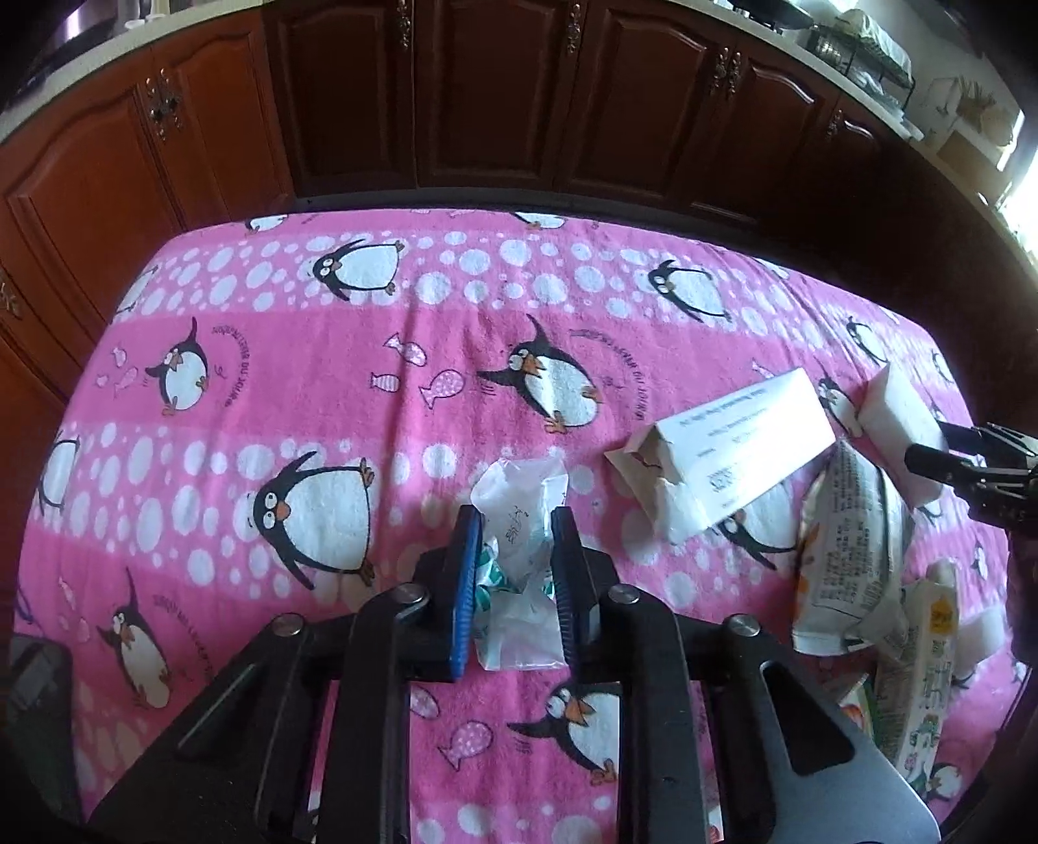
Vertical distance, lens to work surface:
5.6 inches
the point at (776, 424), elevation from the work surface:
0.8 inches
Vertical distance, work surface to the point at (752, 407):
0.8 inches
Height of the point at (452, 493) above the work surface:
0.0 inches
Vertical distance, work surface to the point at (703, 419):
0.8 inches
